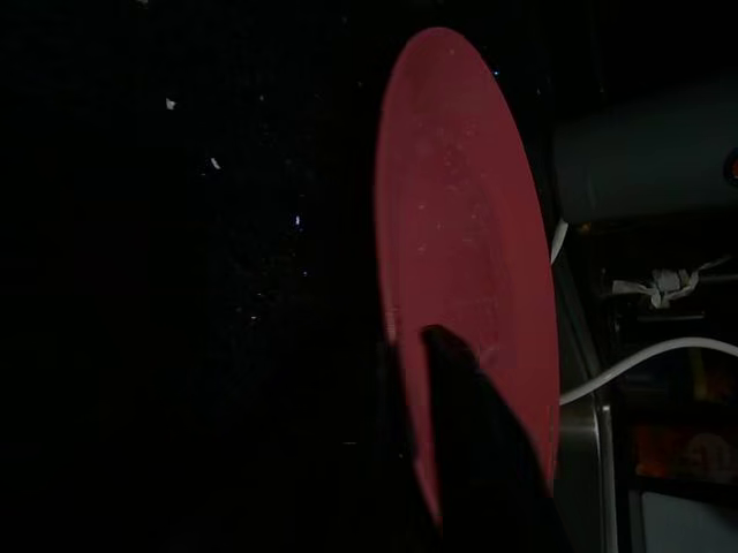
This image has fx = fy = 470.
Measured from the camera, the pink plate at (461, 242) is 0.214 meters away.
Comparing the spot at pixel (614, 326) with the spot at pixel (679, 108), the nearer to the camera is the spot at pixel (679, 108).
Measured in 3D, the distance from the pink plate at (461, 242) to the spot at pixel (632, 139) is 0.323 meters.
The camera is separated from the spot at pixel (256, 312) by 0.115 meters.
The Euclidean distance from the spot at pixel (504, 237) to the spot at pixel (256, 312) measures 0.183 meters.
From the lens, the spot at pixel (619, 158) is about 0.448 meters away.
